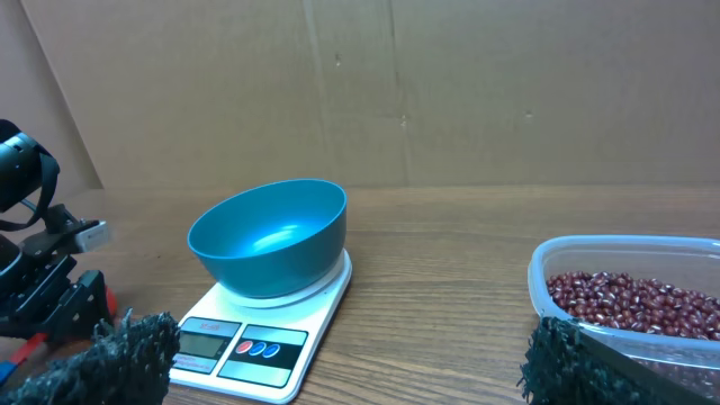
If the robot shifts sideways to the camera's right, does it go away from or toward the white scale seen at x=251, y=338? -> away from
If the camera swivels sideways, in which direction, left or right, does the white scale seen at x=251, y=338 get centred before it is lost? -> left
